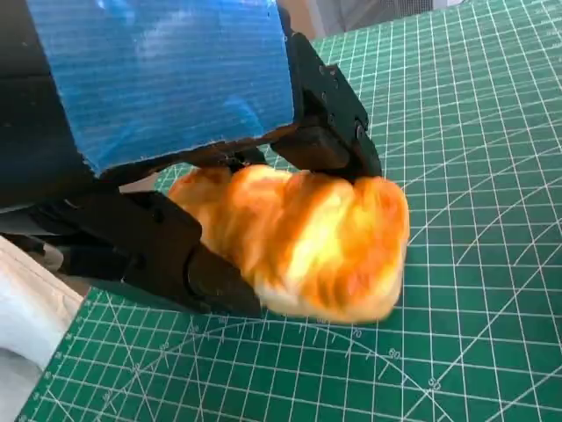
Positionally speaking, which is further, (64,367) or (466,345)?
(64,367)

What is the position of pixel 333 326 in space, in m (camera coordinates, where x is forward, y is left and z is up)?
(0.140, -0.022, -0.046)

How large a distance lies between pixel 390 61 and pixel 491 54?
0.064 m

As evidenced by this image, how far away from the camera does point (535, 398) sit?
104 millimetres

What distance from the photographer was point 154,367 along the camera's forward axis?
6.21 inches

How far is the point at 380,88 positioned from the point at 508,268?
14.9cm

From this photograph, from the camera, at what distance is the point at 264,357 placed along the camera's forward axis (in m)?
0.142

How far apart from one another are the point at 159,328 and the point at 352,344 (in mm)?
96

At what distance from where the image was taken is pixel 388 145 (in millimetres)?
195

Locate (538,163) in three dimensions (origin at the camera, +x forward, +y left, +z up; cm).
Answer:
(15.4, -11.7, 2.2)

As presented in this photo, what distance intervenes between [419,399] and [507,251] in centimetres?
6.7

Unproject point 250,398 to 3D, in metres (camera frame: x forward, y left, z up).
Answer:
(0.134, 0.011, -0.072)

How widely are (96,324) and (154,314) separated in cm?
3.9

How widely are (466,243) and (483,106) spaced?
0.091m

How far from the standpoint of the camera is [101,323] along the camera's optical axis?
18.7 centimetres

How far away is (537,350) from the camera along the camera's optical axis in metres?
0.111

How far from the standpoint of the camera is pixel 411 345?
12.5 centimetres

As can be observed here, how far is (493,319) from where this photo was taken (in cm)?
12.1

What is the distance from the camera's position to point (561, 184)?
14.4 centimetres

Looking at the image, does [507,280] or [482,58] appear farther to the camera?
[482,58]
